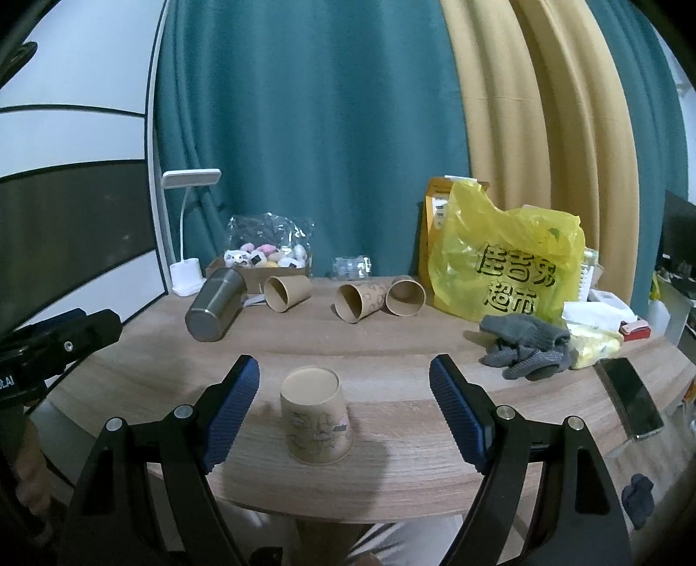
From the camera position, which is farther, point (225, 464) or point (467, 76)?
point (467, 76)

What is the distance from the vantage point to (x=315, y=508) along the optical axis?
0.568 feet

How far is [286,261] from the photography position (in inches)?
24.61

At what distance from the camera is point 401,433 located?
250 millimetres

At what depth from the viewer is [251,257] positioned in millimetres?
598

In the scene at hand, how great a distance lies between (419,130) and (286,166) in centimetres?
34.0

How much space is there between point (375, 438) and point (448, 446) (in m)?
0.078

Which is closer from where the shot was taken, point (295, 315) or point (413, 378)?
point (413, 378)

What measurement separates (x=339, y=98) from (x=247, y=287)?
506mm

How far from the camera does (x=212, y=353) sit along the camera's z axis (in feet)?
1.289

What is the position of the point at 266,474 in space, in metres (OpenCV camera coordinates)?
(-0.074, 0.180, 0.205)

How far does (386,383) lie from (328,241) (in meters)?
0.456

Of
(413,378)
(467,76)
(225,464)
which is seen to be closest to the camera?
(225,464)

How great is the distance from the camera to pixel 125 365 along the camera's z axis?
334mm

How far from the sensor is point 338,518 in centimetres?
16.3

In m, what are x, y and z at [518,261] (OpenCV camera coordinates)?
(0.314, -0.044, 0.407)

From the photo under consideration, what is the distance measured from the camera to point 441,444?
0.229 meters

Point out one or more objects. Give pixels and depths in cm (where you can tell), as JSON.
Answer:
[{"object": "brown printed paper cup", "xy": [316, 418], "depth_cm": 20.1}, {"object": "wooden table", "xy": [435, 348]}]
